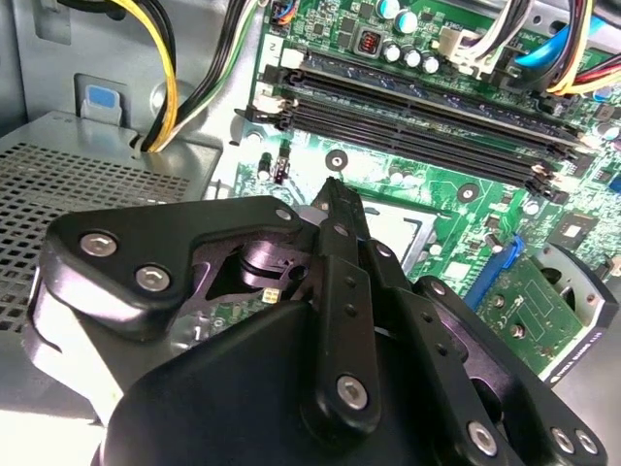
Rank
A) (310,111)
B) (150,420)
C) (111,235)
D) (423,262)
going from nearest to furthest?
(150,420)
(111,235)
(310,111)
(423,262)

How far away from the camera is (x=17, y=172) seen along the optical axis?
0.463 ft

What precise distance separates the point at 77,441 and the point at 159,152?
5.21 inches

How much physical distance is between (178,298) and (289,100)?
12.6cm

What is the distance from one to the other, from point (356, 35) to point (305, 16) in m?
0.023

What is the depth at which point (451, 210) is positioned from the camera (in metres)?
0.216

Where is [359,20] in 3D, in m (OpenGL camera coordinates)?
(0.021, 0.090, -0.164)

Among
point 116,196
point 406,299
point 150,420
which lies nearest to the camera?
point 150,420

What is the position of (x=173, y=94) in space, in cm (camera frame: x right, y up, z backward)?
(-5.3, 5.3, -14.9)

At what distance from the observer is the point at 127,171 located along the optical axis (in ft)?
0.533

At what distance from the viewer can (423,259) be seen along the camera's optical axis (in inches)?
9.25

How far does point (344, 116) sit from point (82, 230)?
0.136 meters

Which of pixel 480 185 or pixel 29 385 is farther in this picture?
pixel 480 185

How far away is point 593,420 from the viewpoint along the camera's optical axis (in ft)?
0.968

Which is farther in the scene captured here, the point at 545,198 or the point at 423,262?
the point at 423,262

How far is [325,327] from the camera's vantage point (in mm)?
77

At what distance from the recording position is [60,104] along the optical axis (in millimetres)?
191

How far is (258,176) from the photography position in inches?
7.60

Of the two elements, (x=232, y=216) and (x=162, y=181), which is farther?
(x=162, y=181)

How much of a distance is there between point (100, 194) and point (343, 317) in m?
0.111

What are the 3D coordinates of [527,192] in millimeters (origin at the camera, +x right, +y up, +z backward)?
(120, 21, -211)

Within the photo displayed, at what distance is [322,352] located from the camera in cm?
7.0

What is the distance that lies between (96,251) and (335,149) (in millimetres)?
144
